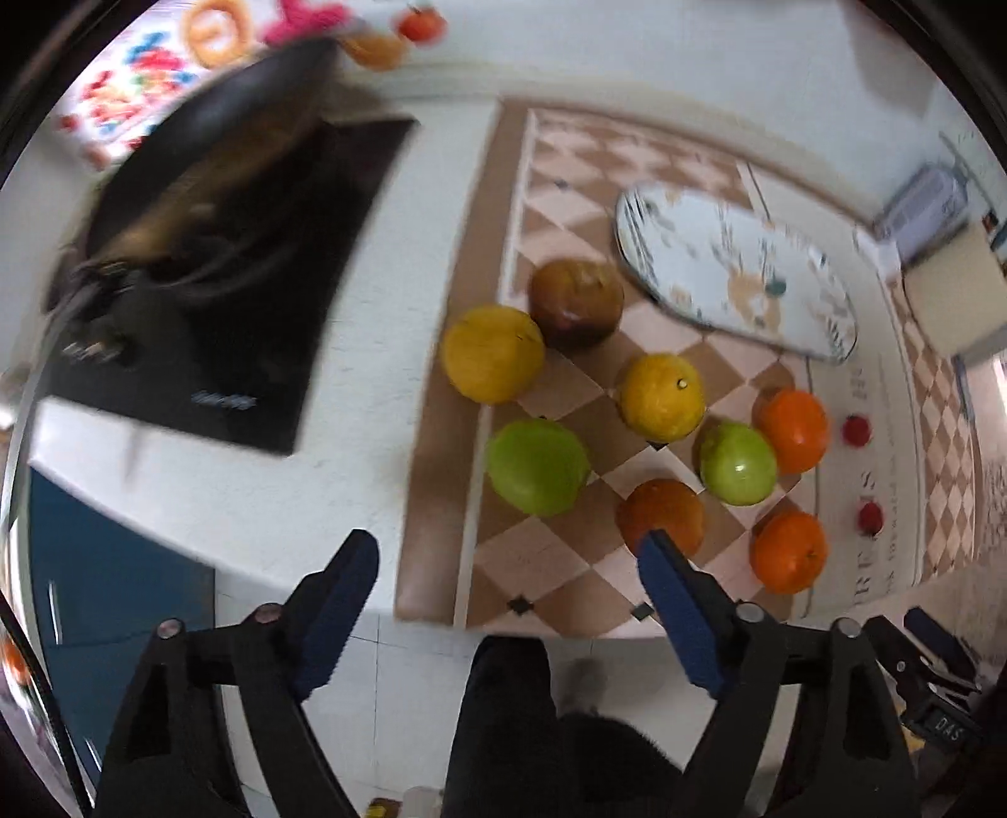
Can you estimate how far the yellow citrus near (495, 350) is from the rabbit-patterned oval plate near (722, 268)? Answer in a sentence. The yellow citrus near (495, 350) lies at a distance from the rabbit-patterned oval plate near (722, 268) of about 24.2cm.
Can you estimate how far the orange near (788, 555) is from the stove near (214, 333)? Answer in a sentence. The orange near (788, 555) lies at a distance from the stove near (214, 333) of about 50.2cm.
What distance is the rabbit-patterned oval plate from the camera at? Answer in a sentence. From the viewpoint of this photo, the rabbit-patterned oval plate is 29.1cm away.
Can I get the width of the yellow citrus near (495, 350)? Answer in a sentence. The estimated width of the yellow citrus near (495, 350) is 6.0cm.
Can you tell how far the orange near (788, 555) is from the camera? Answer in a sentence. The distance between the camera and the orange near (788, 555) comes out to 20.6cm.
Estimate depth: the yellow citrus near (495, 350). Answer in a sentence. The camera sees the yellow citrus near (495, 350) at a depth of 20.9cm.
